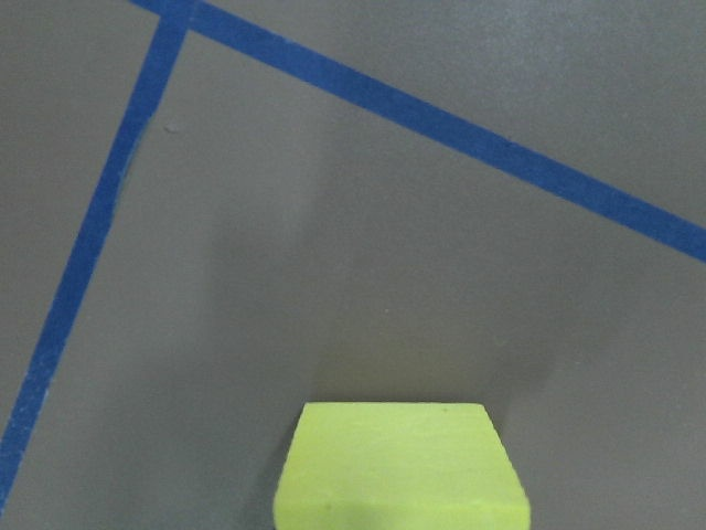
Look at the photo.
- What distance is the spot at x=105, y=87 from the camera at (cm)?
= 17.4
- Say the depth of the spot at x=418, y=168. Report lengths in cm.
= 17.3
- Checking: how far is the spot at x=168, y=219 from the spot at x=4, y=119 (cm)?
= 6.7
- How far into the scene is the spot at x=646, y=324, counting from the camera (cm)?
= 17.7
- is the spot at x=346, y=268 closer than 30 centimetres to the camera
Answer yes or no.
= Yes
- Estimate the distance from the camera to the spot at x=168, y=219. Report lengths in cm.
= 17.9
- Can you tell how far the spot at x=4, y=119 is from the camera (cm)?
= 17.7
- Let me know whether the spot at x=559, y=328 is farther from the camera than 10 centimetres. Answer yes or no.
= Yes
